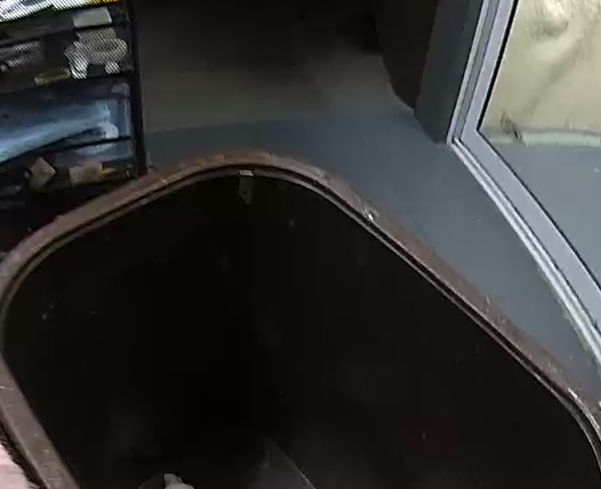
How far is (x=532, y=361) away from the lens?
237mm

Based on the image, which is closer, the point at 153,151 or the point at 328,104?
the point at 153,151

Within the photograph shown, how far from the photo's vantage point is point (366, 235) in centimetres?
29.5

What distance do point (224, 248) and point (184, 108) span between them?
143.5 cm

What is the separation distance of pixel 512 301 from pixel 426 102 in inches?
28.57

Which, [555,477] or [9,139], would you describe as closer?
[555,477]

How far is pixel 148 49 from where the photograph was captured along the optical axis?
2026mm

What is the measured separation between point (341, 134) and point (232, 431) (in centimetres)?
122.7

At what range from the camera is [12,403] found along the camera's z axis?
0.19 m

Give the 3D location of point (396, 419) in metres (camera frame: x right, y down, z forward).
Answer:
(0.063, 0.110, 0.335)

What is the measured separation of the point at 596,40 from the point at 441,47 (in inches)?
19.93

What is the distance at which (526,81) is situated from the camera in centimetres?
145.4

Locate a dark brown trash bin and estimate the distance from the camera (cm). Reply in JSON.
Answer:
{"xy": [562, 395], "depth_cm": 22.6}

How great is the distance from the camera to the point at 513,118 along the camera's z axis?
5.052 feet

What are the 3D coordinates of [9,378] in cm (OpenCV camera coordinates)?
(-12.0, 5.1, 19.9)

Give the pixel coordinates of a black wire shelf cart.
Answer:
(1,18)

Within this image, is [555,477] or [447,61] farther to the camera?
[447,61]

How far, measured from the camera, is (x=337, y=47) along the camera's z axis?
7.045ft

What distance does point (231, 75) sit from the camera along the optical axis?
1875mm
